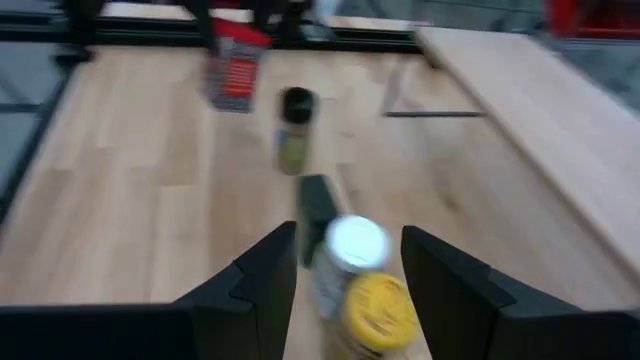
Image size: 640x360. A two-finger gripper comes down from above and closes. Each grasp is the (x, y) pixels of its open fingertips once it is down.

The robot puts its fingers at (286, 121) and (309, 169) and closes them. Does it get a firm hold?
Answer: No

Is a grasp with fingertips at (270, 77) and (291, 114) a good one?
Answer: No

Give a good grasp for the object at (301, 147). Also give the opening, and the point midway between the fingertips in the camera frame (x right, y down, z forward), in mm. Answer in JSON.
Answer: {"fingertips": [[269, 114], [322, 121]], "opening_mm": 62, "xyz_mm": [-29, -76, 380]}

